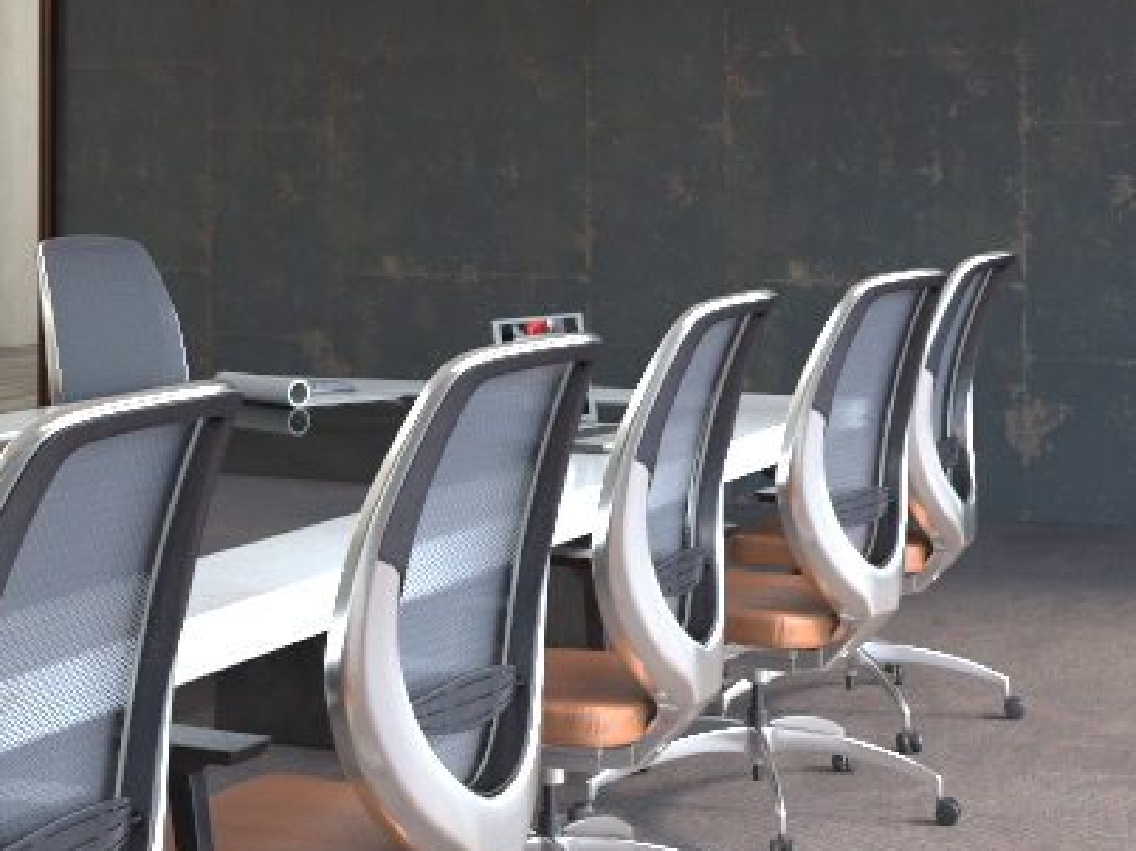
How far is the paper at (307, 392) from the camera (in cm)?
670.4
